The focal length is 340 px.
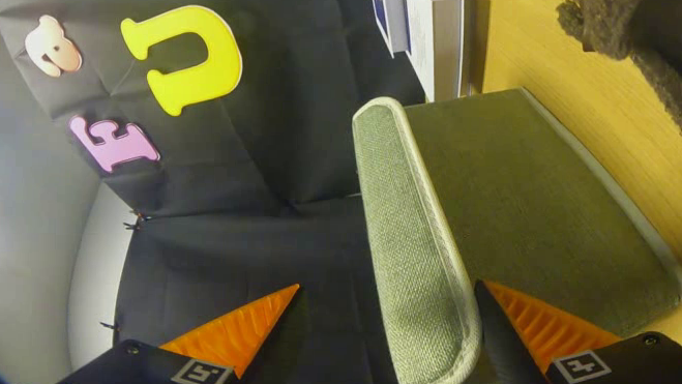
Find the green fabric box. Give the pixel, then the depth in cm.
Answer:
(514, 214), 18.9 cm

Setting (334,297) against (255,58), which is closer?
(255,58)

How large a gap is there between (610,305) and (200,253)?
3.835 feet

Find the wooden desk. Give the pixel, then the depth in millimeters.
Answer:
[545,80], 249 millimeters

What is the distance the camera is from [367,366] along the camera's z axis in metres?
0.779

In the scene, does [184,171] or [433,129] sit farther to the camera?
[184,171]

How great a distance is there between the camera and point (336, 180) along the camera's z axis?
1166mm

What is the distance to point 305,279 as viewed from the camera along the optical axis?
0.994 m

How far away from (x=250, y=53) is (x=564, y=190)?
0.792 meters

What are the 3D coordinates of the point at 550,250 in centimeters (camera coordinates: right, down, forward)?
(11.8, 4.3, 16.6)

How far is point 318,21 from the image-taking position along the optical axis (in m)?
0.696

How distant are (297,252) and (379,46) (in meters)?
0.736

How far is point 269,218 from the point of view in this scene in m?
1.169

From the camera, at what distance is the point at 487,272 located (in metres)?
0.168

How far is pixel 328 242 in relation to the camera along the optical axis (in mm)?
1074

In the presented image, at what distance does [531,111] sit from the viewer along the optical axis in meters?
0.257

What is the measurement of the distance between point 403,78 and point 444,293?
2.624 ft

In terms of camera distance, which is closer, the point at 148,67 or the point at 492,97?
the point at 492,97

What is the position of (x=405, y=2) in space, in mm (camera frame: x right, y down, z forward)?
(79, -290, 383)
